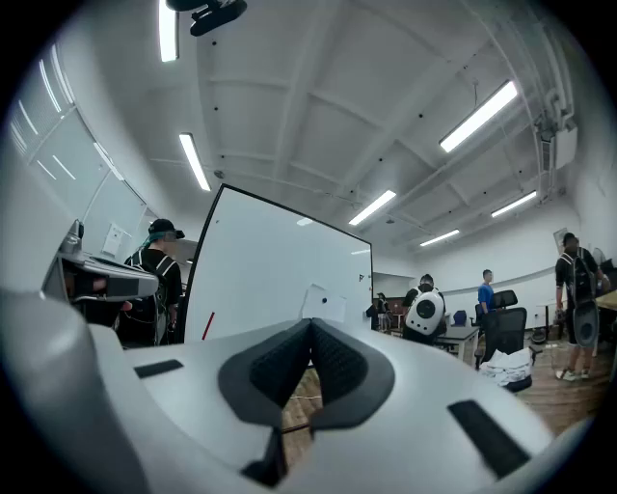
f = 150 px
Estimate the camera's range to pixel (176, 205).
Options: 1.2 m | 3.4 m | 2.0 m
-> 3.4 m
How far away from the viewer does pixel (392, 288) sit?
Options: 3.3 m | 4.9 m
-> 4.9 m
please estimate depth for pixel (379, 213)
Options: 3.7 m | 2.1 m | 1.1 m
-> 3.7 m
So how much further back is pixel (255, 179) than pixel (350, 137), then?
Options: 1.2 m | 0.6 m
-> 1.2 m
Depth of pixel (200, 293) from the viewer?
Options: 1.7 m | 0.5 m | 3.0 m | 0.9 m
-> 0.5 m
What's the distance to pixel (178, 250) from the camera position?
Options: 5.7 m | 3.7 m | 8.8 m | 2.4 m
-> 3.7 m
In the actual world, pixel (350, 137) is how far from pixel (200, 293)?
Options: 5.1 m | 3.0 m | 1.8 m
-> 3.0 m
